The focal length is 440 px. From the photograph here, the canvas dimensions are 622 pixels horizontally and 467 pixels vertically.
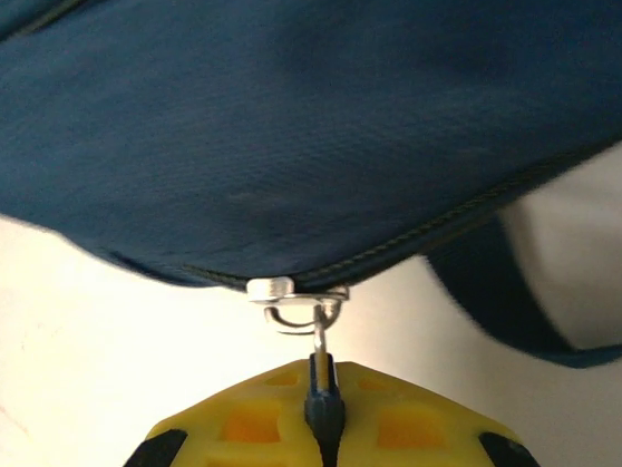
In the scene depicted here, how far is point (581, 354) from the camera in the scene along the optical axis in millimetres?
100

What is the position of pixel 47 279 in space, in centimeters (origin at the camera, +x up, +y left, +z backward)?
(-2.4, 13.7, -22.9)

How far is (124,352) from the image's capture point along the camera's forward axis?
189 mm

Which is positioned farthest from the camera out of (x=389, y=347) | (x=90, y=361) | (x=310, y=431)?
(x=90, y=361)

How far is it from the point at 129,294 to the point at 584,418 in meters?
0.172

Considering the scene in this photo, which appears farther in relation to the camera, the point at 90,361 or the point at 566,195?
the point at 90,361

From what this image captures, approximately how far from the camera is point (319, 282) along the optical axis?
0.251ft

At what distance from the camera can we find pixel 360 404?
0.072m

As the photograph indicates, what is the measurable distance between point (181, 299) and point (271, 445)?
0.124 m

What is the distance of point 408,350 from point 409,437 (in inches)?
2.15

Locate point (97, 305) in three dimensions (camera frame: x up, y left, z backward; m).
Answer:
(-0.033, 0.098, -0.204)

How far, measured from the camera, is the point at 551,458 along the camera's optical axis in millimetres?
102

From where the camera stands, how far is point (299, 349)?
0.144 meters

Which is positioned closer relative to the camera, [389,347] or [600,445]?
[600,445]

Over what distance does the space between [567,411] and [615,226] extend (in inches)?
1.81

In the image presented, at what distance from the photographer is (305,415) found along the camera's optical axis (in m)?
0.068

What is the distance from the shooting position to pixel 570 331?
10.4 cm
